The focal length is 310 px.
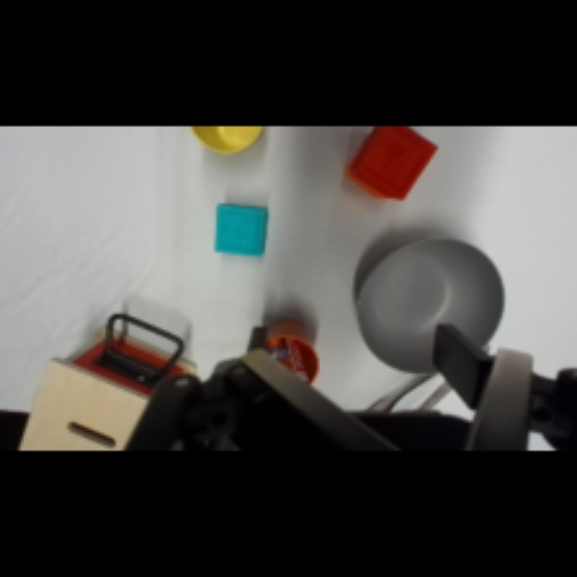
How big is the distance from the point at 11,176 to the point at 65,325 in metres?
0.207

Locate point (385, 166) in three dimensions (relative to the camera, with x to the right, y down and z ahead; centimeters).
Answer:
(9.0, -11.9, 29.3)

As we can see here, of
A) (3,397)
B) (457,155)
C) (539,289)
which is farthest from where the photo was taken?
(3,397)

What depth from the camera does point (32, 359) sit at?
1.537ft

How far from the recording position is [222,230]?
1.194 ft

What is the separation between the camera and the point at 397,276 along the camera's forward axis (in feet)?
1.381

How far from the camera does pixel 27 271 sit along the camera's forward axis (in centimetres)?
43.2

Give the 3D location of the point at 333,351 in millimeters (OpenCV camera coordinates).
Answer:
(65, 87, 459)

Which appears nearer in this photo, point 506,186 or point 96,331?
point 506,186

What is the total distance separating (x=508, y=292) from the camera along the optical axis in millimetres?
431

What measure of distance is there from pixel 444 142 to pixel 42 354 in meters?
0.630

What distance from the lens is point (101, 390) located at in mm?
366

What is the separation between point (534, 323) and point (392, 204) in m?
0.269

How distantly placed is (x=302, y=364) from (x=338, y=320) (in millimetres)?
83

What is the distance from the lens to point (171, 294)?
0.439 metres

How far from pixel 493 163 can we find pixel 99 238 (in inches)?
20.42

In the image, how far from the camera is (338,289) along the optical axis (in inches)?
17.09

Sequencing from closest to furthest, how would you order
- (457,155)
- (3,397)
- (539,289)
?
(457,155)
(539,289)
(3,397)

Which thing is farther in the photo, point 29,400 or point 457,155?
point 29,400

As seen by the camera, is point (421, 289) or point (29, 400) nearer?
point (421, 289)

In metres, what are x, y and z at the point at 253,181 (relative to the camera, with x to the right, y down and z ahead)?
(-0.046, -0.142, 0.398)

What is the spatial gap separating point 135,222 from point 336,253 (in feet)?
0.888

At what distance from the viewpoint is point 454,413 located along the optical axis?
482 millimetres
